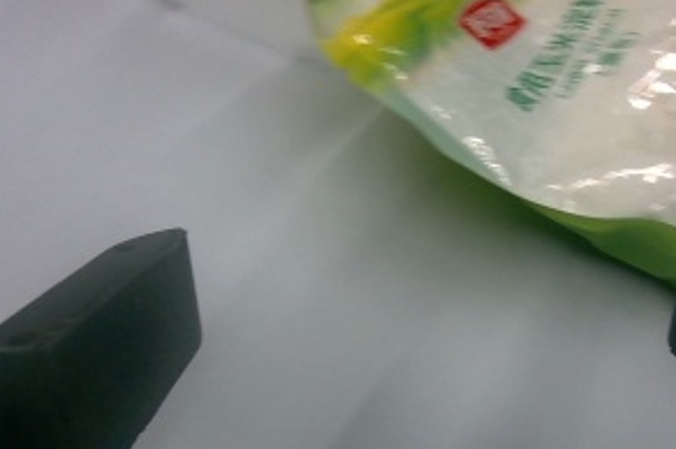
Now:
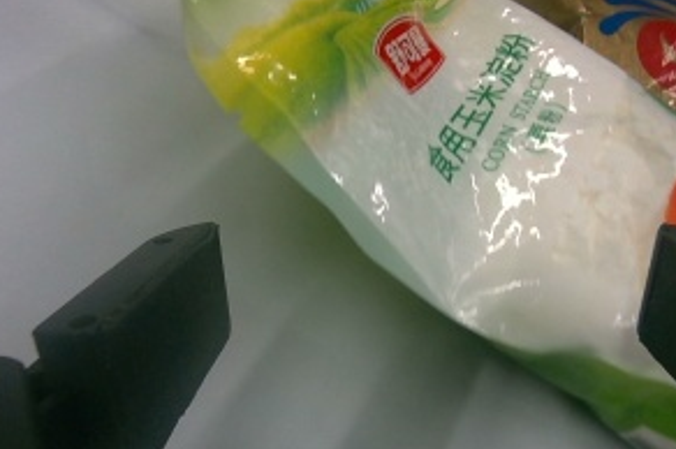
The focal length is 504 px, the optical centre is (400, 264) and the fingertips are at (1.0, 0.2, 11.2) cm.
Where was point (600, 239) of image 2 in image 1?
[667, 130]
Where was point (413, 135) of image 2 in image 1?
[492, 79]
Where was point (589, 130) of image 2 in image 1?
[660, 46]
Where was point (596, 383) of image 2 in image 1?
[667, 252]
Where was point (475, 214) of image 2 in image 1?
[550, 130]
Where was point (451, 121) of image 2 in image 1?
[529, 68]
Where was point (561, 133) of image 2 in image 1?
[633, 54]
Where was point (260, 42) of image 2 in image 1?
[361, 25]
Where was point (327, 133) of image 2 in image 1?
[413, 78]
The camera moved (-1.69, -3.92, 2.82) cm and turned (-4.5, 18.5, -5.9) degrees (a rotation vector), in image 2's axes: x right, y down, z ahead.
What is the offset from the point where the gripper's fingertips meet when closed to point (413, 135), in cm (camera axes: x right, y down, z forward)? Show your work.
Match in image 1: (492, 79)
Lens distortion: small
With the camera's turn undone = (492, 79) rotated by (4.5, -18.5, 5.9) degrees = (349, 37)
Disparity in y = 37 - 135 = -98 px
Pixels from centre = 37 - 264 = -227 px
Depth = (focal length * move down - pixels from centre * move ahead) / disparity = (504 * (-3.92) - (-227) * 2.82) / (-98) = (-1975.68 - (-640.14)) / (-98) = -1335.54 / (-98) = 13.6 cm
Right of the camera = (x - centre x) * depth / focal length = (413 - 400) * 13.6 / 504 = 0.4 cm
Down from the camera = (y - centre y) * depth / focal length = (135 - 264) * 13.6 / 504 = -3.5 cm
From the fingertips = (right, down, depth) - fingertips = (0.4, -3.5, 13.6) - (1.0, 0.2, 11.2) = (-0.6, -3.7, 2.4) cm
Is that point where the fingertips would close? no
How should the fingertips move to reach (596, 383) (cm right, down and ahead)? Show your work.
Match in image 1: (667, 252)
Lens distortion: small
With the camera's turn undone = (667, 252) rotated by (4.5, -18.5, 5.9) degrees = (486, 232)
Disparity in y = 232 - 383 = -151 px
Pixels from centre = 232 - 264 = -32 px
Depth = (focal length * move down - pixels from centre * move ahead) / disparity = (504 * (-3.92) - (-32) * 2.82) / (-151) = (-1975.68 - (-90.24)) / (-151) = -1885.44 / (-151) = 12.5 cm
Right of the camera = (x - centre x) * depth / focal length = (596 - 400) * 12.5 / 504 = 4.9 cm
Down from the camera = (y - centre y) * depth / focal length = (383 - 264) * 12.5 / 504 = 3.0 cm
From the fingertips = (right, down, depth) - fingertips = (4.9, 3.0, 12.5) - (1.0, 0.2, 11.2) = (3.9, 2.8, 1.3) cm
Is that point where the fingertips would close? no
